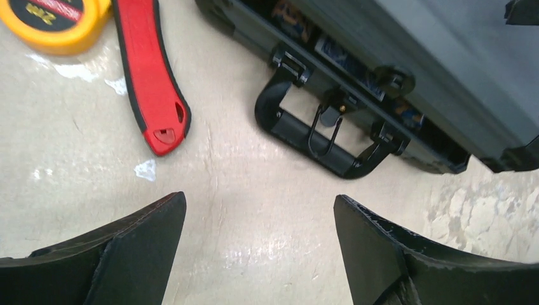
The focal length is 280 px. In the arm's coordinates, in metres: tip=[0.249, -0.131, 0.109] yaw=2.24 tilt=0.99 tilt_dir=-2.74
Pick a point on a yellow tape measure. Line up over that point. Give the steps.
Yellow tape measure: pixel (58, 25)
Where the gripper would land: (220, 191)
Offset right in the image ≈ -0.118 m
Offset up in the image ≈ 0.111 m
Image right, in the arm's axes = (cos(yaw), sin(yaw)) = (cos(2.24), sin(2.24)) = (-0.620, 0.784)
Image up, in the arm's axes = (-sin(yaw), cos(yaw)) = (-0.784, -0.620)
Move = offset right · image right + offset up · image up = -0.118 · (-0.620, 0.784) + 0.111 · (-0.784, -0.620) = (-0.014, -0.161) m
New position = tip + move = (0.249, -0.131) + (-0.014, -0.161) = (0.235, -0.292) m
Distance to move = √((-0.014)² + (-0.161)²) = 0.162 m
Lined up to begin with (within 0.02 m)? 0.162 ≥ 0.02, so no
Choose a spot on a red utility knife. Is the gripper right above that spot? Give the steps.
Red utility knife: pixel (161, 110)
Where the gripper would land: (220, 191)
Offset right in the image ≈ -0.051 m
Offset up in the image ≈ 0.061 m
Image right, in the arm's axes = (cos(yaw), sin(yaw)) = (cos(2.24), sin(2.24)) = (-0.620, 0.784)
Image up, in the arm's axes = (-sin(yaw), cos(yaw)) = (-0.784, -0.620)
Move = offset right · image right + offset up · image up = -0.051 · (-0.620, 0.784) + 0.061 · (-0.784, -0.620) = (-0.016, -0.078) m
New position = tip + move = (0.249, -0.131) + (-0.016, -0.078) = (0.233, -0.209) m
Distance to move = √((-0.016)² + (-0.078)²) = 0.080 m
Lined up (within 0.02 m)? 0.080 ≥ 0.02, so no
